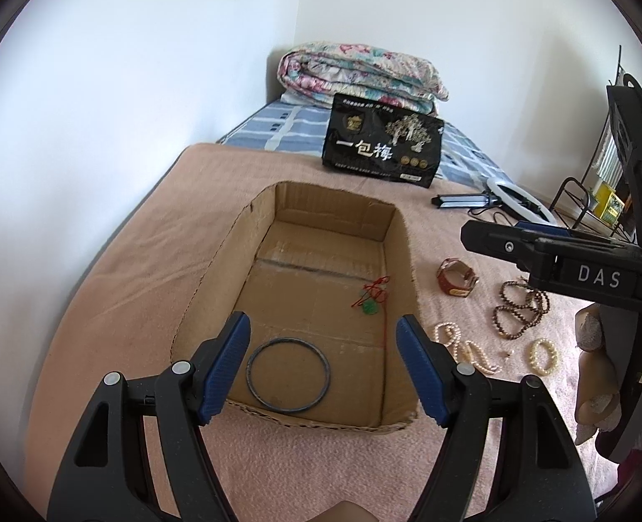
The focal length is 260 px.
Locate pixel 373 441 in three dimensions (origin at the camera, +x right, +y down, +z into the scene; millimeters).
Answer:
(44, 153, 174)

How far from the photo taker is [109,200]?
277 mm

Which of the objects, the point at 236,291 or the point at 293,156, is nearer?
the point at 236,291

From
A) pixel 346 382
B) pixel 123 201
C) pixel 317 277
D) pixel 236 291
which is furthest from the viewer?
pixel 123 201

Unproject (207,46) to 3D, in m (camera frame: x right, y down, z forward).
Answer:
(-0.260, -0.486, 0.386)

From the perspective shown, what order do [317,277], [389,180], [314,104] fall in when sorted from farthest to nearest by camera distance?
1. [314,104]
2. [389,180]
3. [317,277]

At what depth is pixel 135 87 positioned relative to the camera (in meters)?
0.249

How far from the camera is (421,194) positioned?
18.67 inches

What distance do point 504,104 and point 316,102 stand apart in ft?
4.403

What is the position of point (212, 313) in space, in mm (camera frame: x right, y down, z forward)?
(-94, 46, 206)

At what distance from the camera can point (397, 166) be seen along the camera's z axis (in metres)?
0.467

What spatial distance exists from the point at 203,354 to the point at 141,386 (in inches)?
1.07

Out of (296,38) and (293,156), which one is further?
(296,38)

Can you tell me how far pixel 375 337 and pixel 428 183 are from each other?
0.387m

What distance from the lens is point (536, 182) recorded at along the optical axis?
149.7 centimetres

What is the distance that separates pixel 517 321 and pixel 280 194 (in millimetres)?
376

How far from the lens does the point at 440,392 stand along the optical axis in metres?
0.067

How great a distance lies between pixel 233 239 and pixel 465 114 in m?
1.728

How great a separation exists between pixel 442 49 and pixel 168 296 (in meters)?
1.736

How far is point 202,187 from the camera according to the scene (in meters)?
0.392

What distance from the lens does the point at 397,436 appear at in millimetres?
177

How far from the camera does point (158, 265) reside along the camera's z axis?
0.873ft

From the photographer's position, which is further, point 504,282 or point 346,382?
point 504,282
